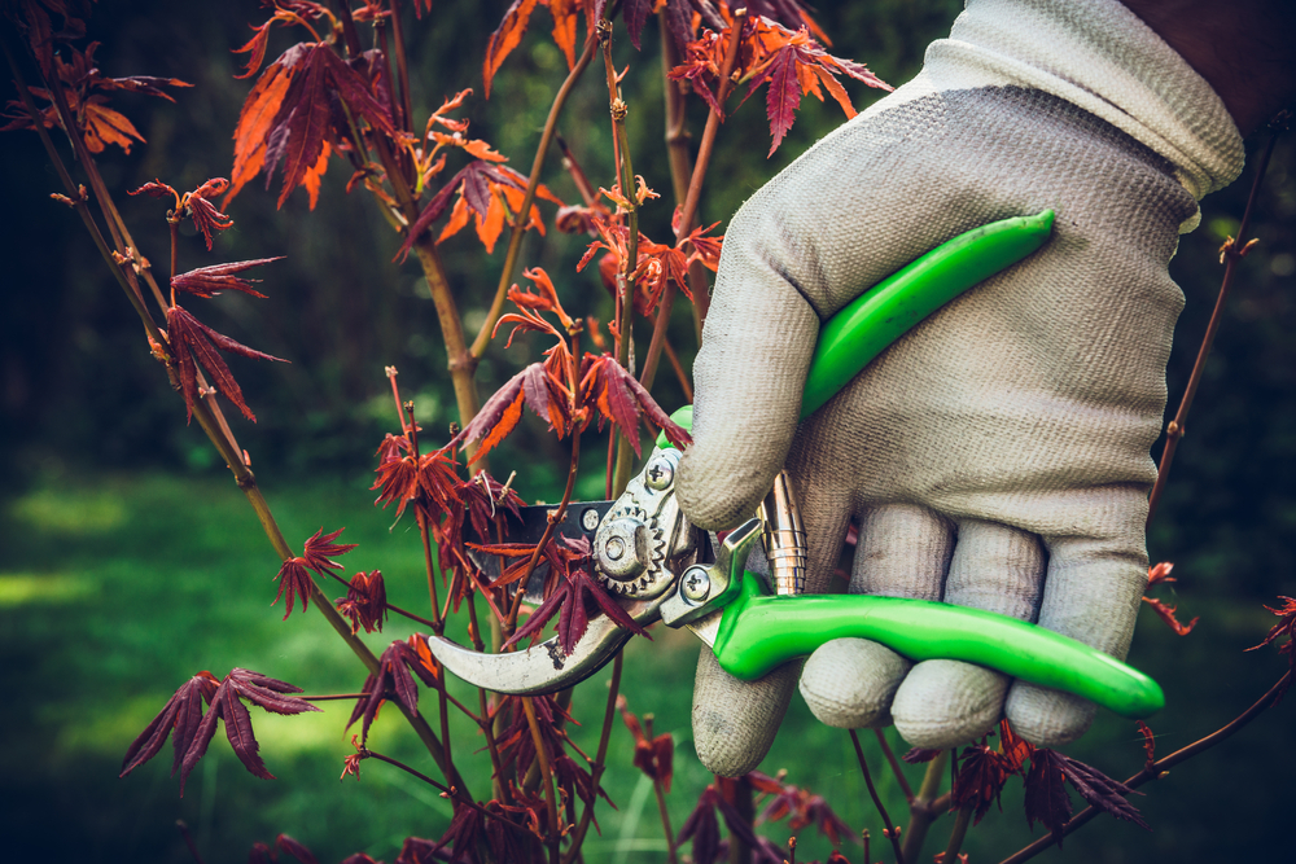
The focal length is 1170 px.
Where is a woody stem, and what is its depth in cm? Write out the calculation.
Position in the image: (1209, 336)
Edges: (1147, 522), (1275, 130)
Apparent size = sqrt((1275 - 1147)^2 + (522 - 130)^2) = 412 px
Actual size: about 12.9 cm
Depth = focal length * actual size / apparent size = 1170 * 12.9 / 412 = 36.6 cm
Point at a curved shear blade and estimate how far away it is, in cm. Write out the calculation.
Position in the image: (544, 657)
Edges: (454, 672), (656, 618)
Apparent size = sqrt((656 - 454)^2 + (672 - 618)^2) = 209 px
Actual size: about 5.5 cm
Depth = focal length * actual size / apparent size = 1170 * 5.5 / 209 = 30.8 cm
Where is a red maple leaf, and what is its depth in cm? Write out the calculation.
Position in the image: (220, 710)
Edges: (127, 754), (298, 689)
Apparent size = sqrt((298 - 127)^2 + (754 - 689)^2) = 183 px
Actual size: about 5.1 cm
Depth = focal length * actual size / apparent size = 1170 * 5.1 / 183 = 32.6 cm
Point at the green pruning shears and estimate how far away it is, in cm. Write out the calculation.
Position in the image: (791, 615)
Edges: (454, 672), (1050, 227)
Apparent size = sqrt((1050 - 454)^2 + (672 - 227)^2) = 744 px
Actual size: about 18.5 cm
Depth = focal length * actual size / apparent size = 1170 * 18.5 / 744 = 29.1 cm
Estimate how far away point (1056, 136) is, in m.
0.276
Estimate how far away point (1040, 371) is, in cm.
28.8
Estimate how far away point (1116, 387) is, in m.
0.284
